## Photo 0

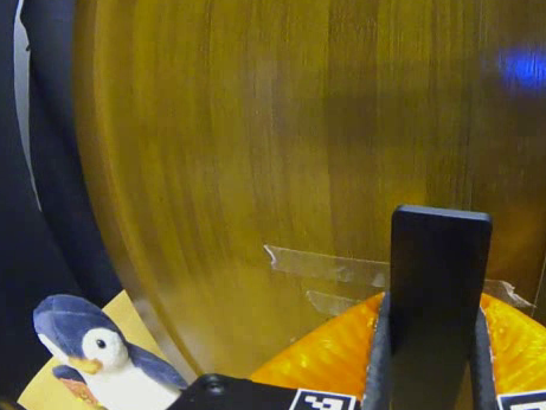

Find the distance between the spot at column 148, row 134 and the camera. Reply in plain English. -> Depth: 22.3 cm.
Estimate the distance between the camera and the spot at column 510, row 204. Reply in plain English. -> 13.0 cm, roughly.
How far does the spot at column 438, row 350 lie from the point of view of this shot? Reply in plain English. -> The spot at column 438, row 350 sits about 12.8 cm away.
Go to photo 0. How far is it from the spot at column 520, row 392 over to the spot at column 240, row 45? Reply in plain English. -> Around 18.4 cm.
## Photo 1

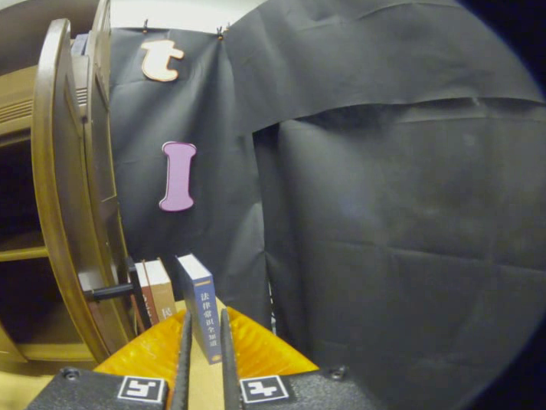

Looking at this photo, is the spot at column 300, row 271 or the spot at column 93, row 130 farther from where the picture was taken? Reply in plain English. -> Looks like the spot at column 300, row 271.
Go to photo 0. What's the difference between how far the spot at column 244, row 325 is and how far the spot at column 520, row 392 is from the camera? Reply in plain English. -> I'd say 19.1 cm.
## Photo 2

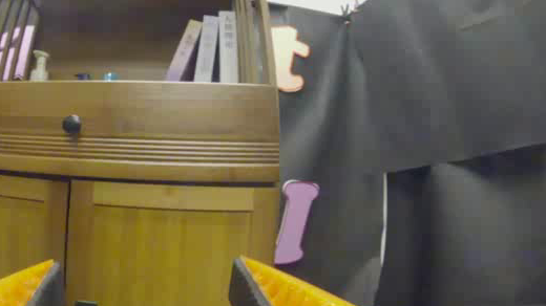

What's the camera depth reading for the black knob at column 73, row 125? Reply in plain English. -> 37.1 cm, roughly.
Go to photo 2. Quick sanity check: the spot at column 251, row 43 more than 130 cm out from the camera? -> no
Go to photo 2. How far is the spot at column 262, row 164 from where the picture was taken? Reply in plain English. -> About 45.0 cm.
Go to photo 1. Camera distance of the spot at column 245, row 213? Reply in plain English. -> Roughly 118.3 cm from the viewpoint.
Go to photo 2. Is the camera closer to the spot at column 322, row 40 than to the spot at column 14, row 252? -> no
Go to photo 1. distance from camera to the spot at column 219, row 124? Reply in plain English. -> Around 108.7 cm.
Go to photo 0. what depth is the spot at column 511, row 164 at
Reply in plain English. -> Maybe 12.3 cm.
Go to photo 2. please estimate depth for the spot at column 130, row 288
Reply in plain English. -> Roughly 38.5 cm from the viewpoint.
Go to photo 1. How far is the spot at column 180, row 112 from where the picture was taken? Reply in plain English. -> It's about 95.3 cm away.
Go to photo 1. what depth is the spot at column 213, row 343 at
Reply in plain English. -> About 46.6 cm from the camera.
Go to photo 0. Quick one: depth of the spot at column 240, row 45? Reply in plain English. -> Roughly 16.8 cm from the viewpoint.
